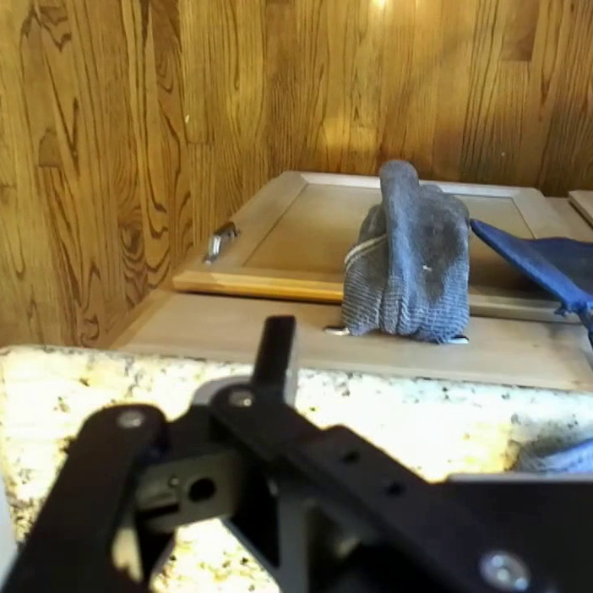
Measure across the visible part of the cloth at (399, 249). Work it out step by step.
Physical size ≈ 11.2 cm
Opposite edges: (353, 247), (468, 254)
Size in pixels = √((468 - 353)² + (254 - 247)²) = 115 px
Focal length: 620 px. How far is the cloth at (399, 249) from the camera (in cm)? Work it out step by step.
Depth = focal length · physical size / size in pixels = 620 · 11.2 / 115 = 60.4 cm
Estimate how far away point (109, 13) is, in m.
1.26
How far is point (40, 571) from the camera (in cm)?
7.7
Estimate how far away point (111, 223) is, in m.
1.44
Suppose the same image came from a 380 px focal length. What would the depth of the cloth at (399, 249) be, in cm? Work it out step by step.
Depth = focal length · physical size / size in pixels = 380 · 11.2 / 115 = 37.0 cm
